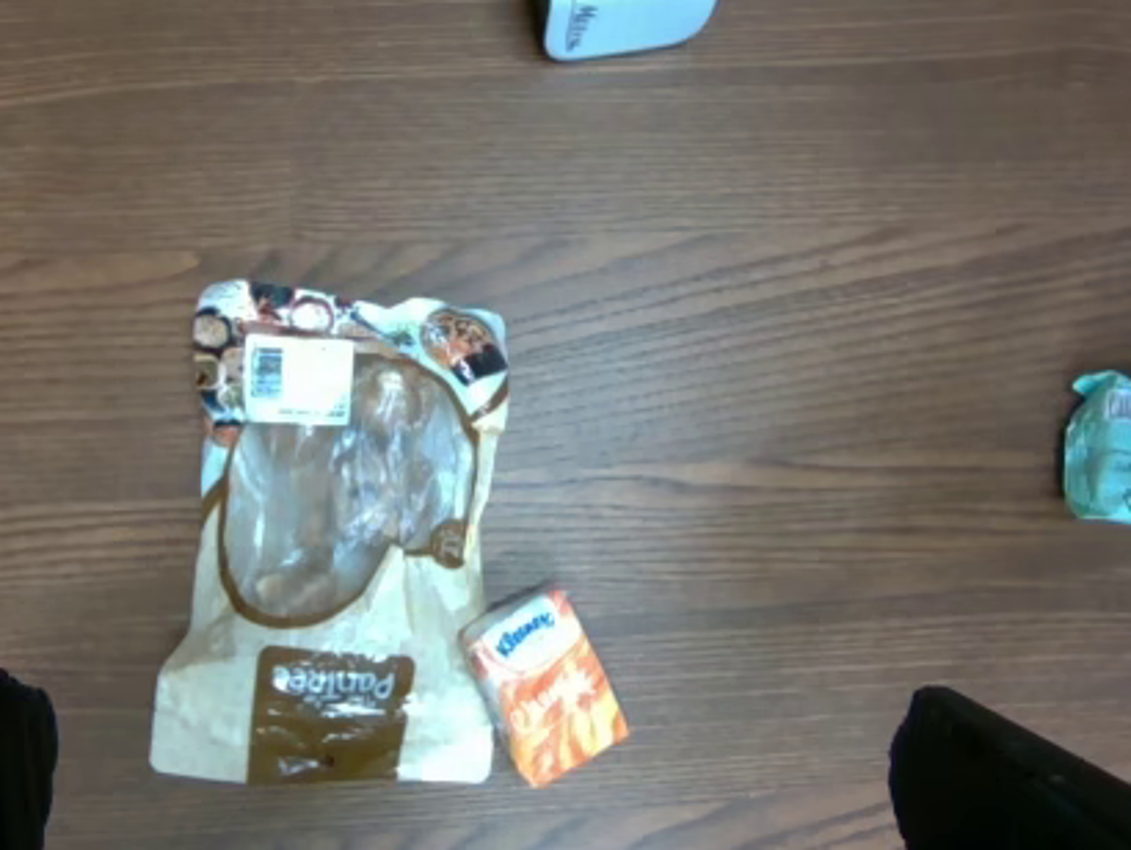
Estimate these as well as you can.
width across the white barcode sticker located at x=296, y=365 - 47 mm.
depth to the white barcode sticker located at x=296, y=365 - 410 mm.
